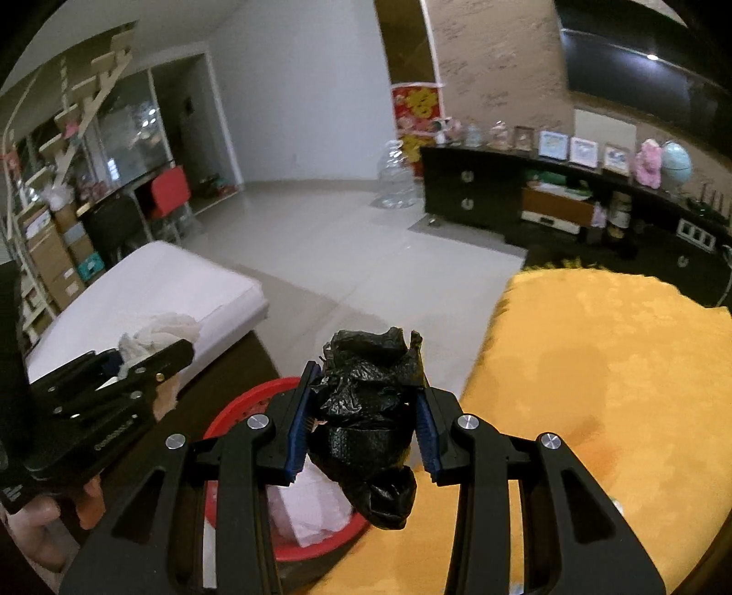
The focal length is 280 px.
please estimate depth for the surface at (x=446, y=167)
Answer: Around 1.146 m.
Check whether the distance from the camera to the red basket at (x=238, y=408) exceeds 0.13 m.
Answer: Yes.
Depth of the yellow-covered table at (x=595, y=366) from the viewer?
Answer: I'd estimate 0.246 m.
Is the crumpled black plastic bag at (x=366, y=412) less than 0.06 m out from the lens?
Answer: No.
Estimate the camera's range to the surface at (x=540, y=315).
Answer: The depth is 0.327 m.
